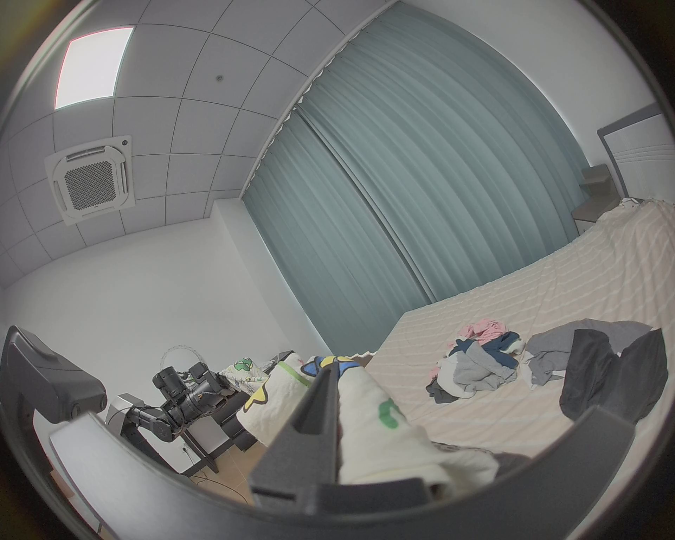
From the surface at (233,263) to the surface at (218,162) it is 1.3 metres.
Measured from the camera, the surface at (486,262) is 1.1 metres away.
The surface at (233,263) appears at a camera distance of 2.3 metres.
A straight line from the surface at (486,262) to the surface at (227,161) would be 2.9 metres long.
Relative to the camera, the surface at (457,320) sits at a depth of 0.9 metres.
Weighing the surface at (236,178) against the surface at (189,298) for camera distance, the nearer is the surface at (189,298).
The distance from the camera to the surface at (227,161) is 1.8 metres.
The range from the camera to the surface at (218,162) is 1.8 metres.
